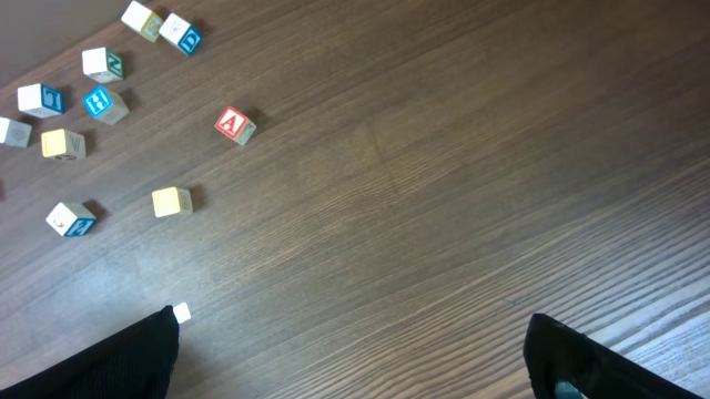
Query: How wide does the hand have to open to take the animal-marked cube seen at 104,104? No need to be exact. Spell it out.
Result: Four centimetres
